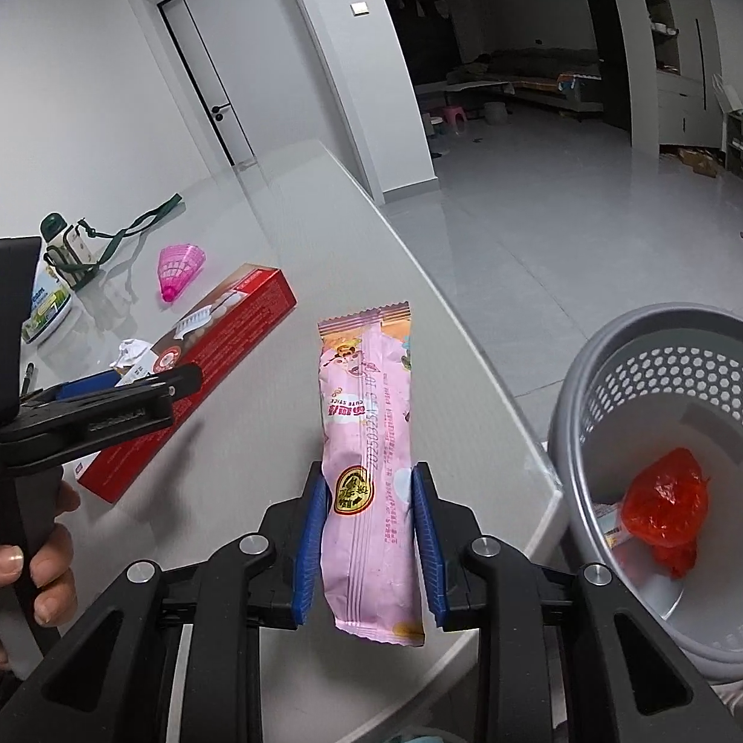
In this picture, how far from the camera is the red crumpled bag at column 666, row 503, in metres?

0.261 metres

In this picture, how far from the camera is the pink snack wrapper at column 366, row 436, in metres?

0.116 metres

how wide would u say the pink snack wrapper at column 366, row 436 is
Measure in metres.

0.026 metres

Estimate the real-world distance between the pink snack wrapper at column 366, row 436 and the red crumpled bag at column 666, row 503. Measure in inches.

13.3 inches

